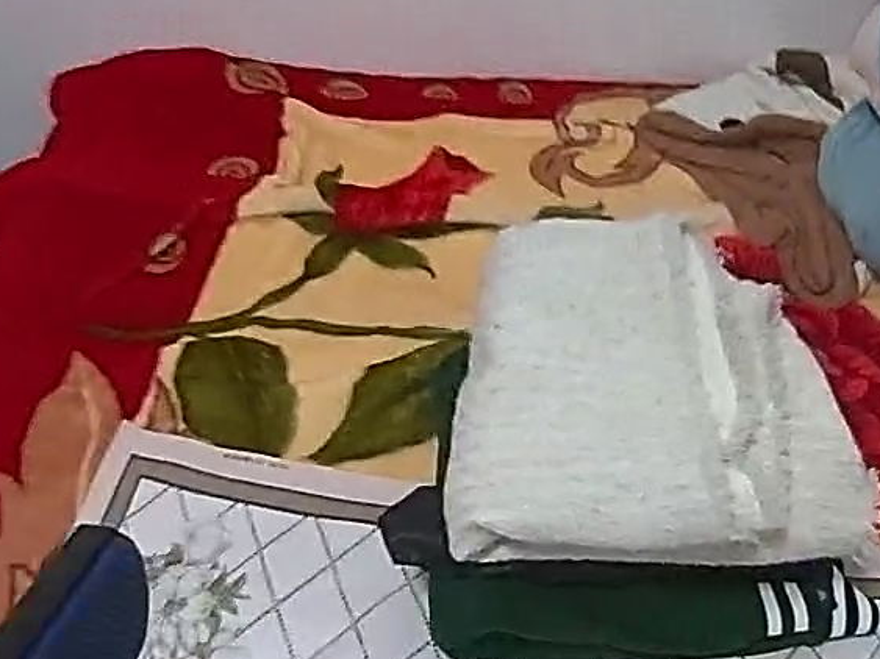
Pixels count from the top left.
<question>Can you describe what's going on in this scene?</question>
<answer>Folded fabric items are stacked on a surface, with a fluffy white one on top of a dark green one with white stripes. Behind them is a red and cream blanket with a floral design, and a brown and white bundle of cloth lies to the upper right. A white sheet with a crisscross pattern and pale flowers is at the lower left, near a dark blue object.</answer>
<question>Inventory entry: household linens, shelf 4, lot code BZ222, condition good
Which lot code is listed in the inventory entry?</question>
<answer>BZ222</answer>
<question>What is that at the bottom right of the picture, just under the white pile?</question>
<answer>Dark green folded fabric with white stripes</answer>
<question>the folded fluffy white garment at <641, 400> how wide
I need it in millimetres. No need to be exact. Leave out the unit.</question>
<answer>256</answer>
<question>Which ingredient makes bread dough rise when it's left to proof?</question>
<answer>Yeast</answer>
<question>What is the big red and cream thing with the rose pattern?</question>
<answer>A blanket</answer>
